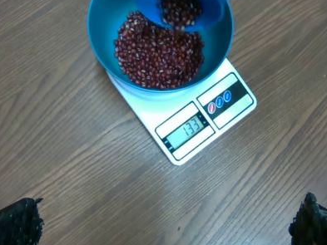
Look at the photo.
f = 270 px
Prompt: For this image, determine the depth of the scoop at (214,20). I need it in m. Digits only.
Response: 0.26

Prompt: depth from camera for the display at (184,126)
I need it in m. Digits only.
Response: 0.37

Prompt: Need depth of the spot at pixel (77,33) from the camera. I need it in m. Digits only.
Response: 0.41

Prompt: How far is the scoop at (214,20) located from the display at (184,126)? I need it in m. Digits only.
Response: 0.16

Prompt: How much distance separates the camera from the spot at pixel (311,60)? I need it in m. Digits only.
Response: 0.41

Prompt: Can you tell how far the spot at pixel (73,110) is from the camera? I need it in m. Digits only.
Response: 0.39

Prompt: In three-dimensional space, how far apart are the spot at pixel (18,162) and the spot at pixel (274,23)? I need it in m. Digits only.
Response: 0.43

